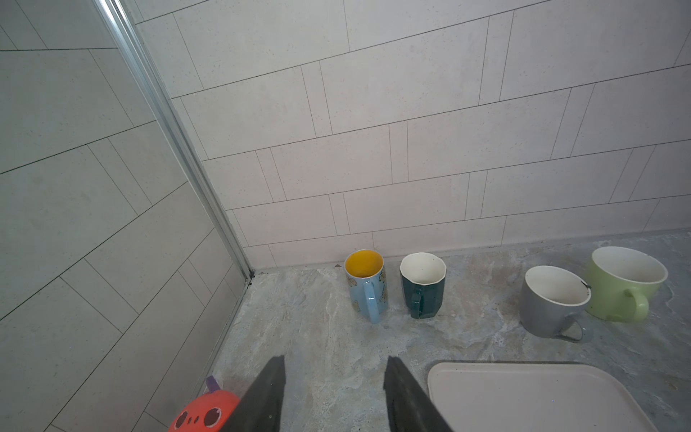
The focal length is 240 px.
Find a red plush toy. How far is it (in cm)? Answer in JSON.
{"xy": [205, 414], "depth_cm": 35.1}
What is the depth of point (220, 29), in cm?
44.8
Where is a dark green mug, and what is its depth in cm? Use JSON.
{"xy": [423, 267], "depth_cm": 49.5}
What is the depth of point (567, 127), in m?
0.49
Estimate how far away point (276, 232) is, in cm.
69.5
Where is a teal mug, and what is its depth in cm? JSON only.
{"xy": [363, 266], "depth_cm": 53.9}
